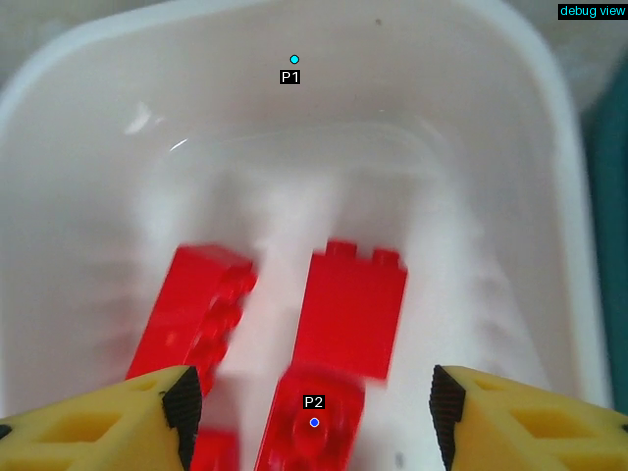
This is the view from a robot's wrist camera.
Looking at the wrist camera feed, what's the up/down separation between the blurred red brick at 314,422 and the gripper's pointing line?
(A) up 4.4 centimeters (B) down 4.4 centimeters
B
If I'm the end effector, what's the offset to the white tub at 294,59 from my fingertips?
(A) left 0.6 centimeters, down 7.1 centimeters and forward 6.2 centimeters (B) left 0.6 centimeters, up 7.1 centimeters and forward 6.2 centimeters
B
